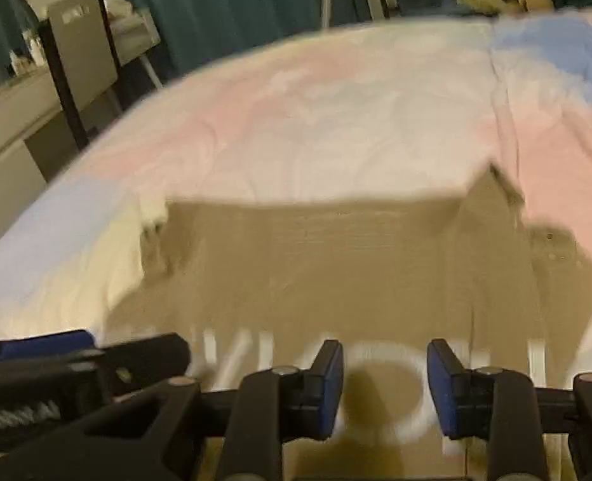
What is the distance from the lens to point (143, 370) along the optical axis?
0.16 metres

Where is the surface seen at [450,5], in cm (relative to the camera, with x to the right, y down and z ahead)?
(46.6, -76.2, 132.2)

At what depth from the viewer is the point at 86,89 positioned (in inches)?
54.39

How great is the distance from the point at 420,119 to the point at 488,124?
2.72 inches

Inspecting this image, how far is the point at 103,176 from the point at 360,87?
0.35 m

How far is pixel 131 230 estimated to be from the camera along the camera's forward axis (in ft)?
1.51

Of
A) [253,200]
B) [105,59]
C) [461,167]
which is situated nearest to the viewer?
[461,167]

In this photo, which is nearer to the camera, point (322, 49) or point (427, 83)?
point (427, 83)

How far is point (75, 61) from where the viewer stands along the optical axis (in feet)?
4.33

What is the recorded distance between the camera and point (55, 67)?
1229 millimetres

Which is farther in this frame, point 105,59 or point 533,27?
point 105,59

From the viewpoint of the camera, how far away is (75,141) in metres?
1.38

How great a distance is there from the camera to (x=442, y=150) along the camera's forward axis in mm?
375

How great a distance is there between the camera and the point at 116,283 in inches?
15.68

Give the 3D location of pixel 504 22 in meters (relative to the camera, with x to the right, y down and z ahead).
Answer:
(0.273, -0.302, 0.548)

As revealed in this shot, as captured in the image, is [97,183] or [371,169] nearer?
[371,169]

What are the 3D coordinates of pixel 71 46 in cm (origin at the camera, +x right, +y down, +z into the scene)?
(-74.3, -60.2, 129.6)

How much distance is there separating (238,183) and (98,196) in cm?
22.1

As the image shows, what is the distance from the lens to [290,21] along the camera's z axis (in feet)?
5.71

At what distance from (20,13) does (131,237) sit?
5.684 feet

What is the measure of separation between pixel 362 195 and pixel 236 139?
222 millimetres

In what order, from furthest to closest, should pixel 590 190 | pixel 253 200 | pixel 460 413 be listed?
pixel 253 200 > pixel 590 190 > pixel 460 413

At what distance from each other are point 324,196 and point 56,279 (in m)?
0.29
